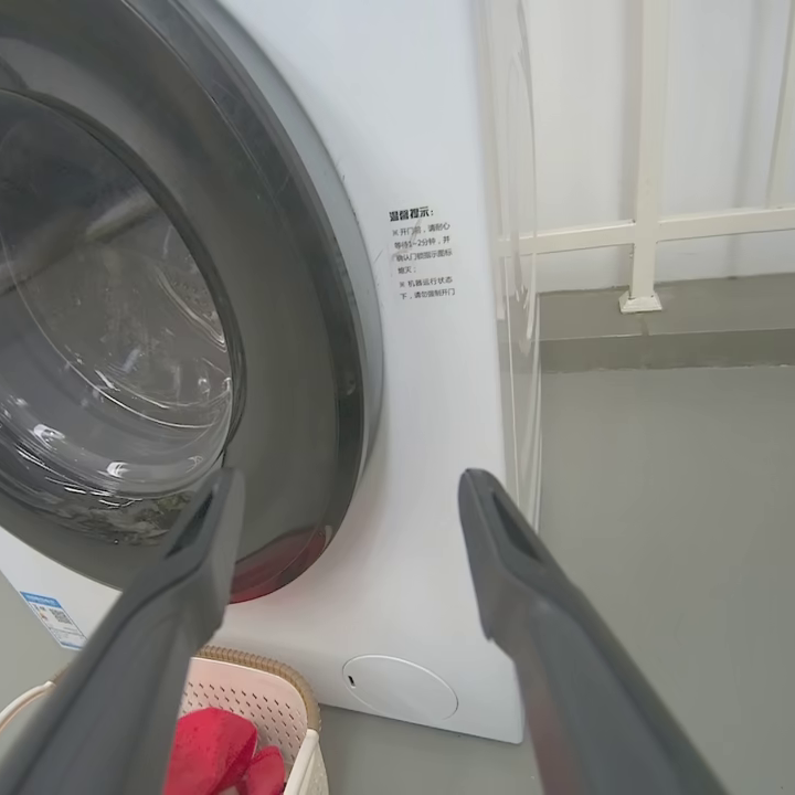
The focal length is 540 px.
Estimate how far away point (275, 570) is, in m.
0.350
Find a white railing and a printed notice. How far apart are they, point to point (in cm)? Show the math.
White railing: pixel (640, 233), depth ≈ 91.5 cm
Printed notice: pixel (425, 283), depth ≈ 26.7 cm
Difference across the image ≈ 52.6 cm
Depth difference = 91.5 - 26.7 = 64.8 cm
Total distance = √(difference across the image² + depth difference²) = √(52.6² + 64.8²) = 83.5 cm
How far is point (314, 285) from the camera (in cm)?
24.1
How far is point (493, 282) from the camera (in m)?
0.261
